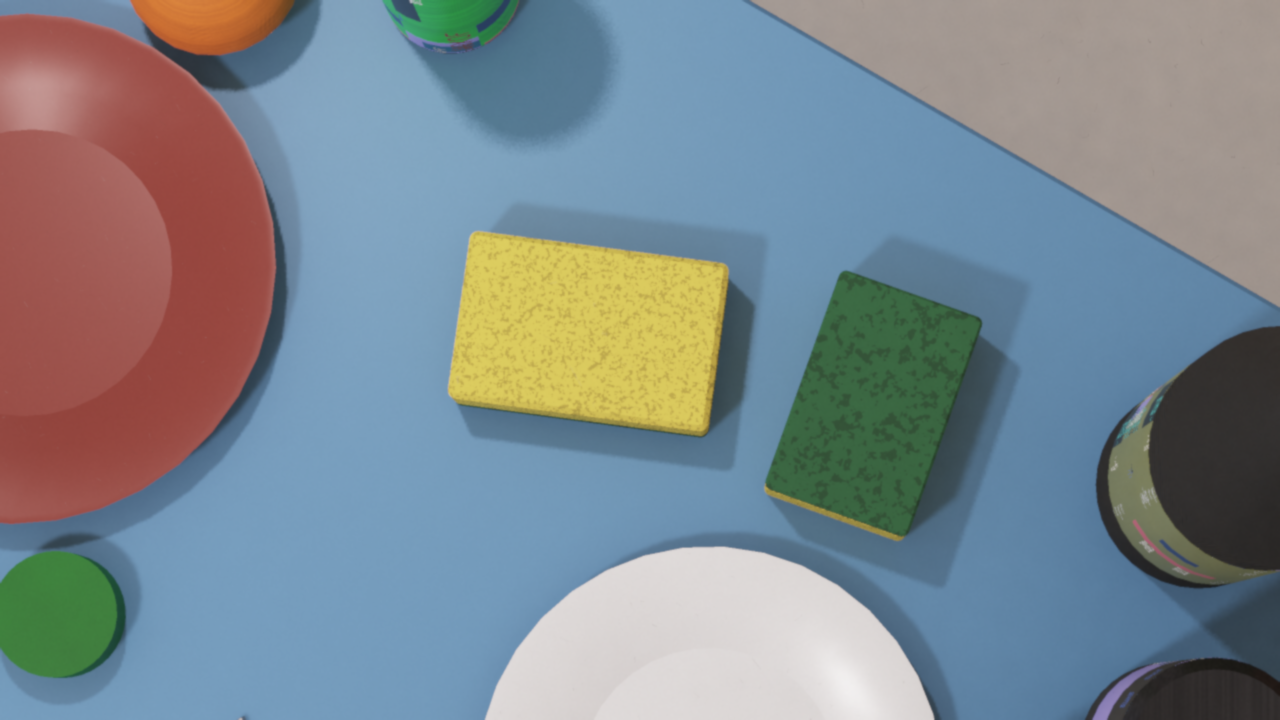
1. Checking: how far is the sponge @ [589, 334] from my camera right now, in cm? Just the number.
115.9
2. What distance separates the surface at [220, 175] from the camera, in cm? Just the number.
118.5
3. The surface at [40, 486] — depth, in cm? Just the number.
117.4
4. Could you estimate how far the surface at [170, 254] is from the camera, in cm? Just the number.
119.4
